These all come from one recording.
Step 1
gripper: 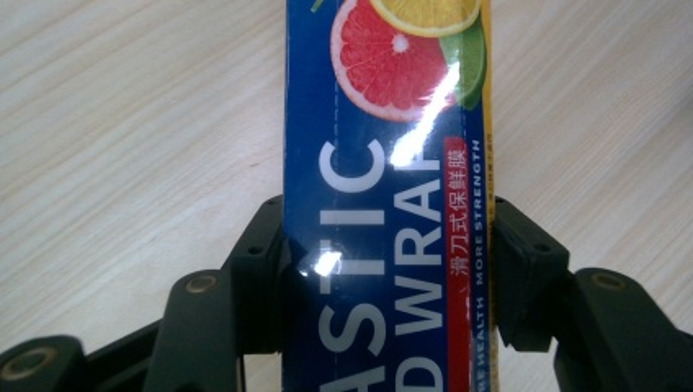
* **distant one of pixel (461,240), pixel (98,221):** Pixel (98,221)
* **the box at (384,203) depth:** 6.7 centimeters
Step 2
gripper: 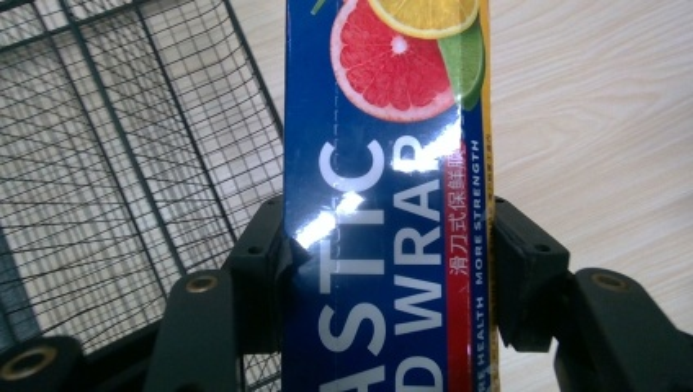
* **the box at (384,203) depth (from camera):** 6.7 centimeters
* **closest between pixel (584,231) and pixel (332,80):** Pixel (332,80)
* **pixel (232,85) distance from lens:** 30.9 centimeters
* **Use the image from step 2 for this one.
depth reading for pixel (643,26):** 34.7 centimeters
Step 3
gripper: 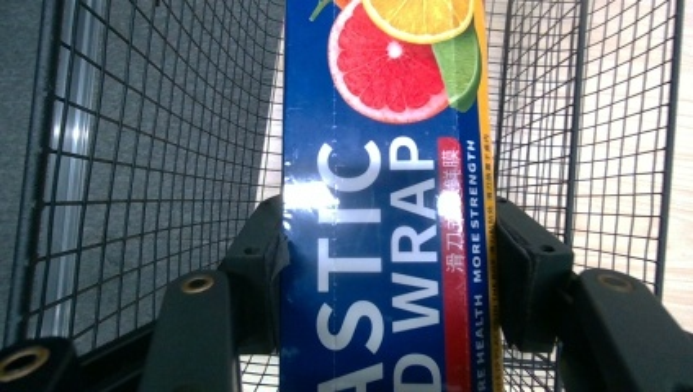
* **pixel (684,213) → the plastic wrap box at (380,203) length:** 38.6 centimeters
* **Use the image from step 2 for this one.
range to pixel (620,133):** 34.3 centimeters
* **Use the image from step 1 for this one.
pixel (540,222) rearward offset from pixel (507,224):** 11.4 centimeters
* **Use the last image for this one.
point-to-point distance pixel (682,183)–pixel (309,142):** 39.4 centimeters
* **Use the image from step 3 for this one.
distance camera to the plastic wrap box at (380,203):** 6.7 centimeters
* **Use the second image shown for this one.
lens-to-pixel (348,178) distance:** 6.8 centimeters
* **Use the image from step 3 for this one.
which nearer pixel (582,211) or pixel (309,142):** Pixel (309,142)
